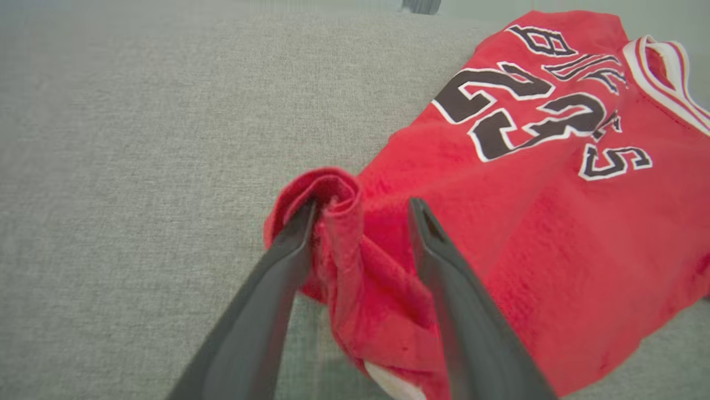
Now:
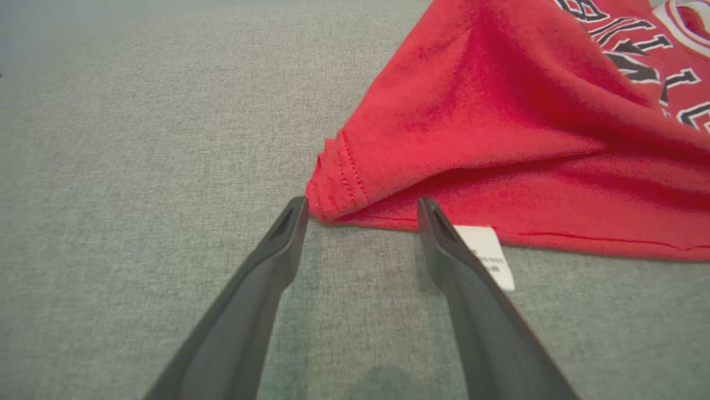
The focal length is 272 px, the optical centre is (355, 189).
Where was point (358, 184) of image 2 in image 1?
moved
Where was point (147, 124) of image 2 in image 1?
[93, 143]
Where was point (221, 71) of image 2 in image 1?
[178, 87]
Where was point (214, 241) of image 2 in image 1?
[150, 283]
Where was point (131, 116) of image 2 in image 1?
[78, 132]
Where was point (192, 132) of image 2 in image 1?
[139, 157]
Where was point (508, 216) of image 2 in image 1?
hidden
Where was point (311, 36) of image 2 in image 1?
[277, 52]
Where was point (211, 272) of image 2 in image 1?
[143, 316]
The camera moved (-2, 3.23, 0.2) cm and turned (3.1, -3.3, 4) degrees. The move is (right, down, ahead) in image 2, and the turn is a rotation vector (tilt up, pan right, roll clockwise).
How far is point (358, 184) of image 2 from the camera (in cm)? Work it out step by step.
In image 1: it moved, so can't triangulate
Estimated depth ~ 10.8 cm
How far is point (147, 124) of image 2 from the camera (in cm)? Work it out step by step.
In image 1: (93, 143)
Lens distortion: too large to triangulate
Estimated depth ~ 16.5 cm
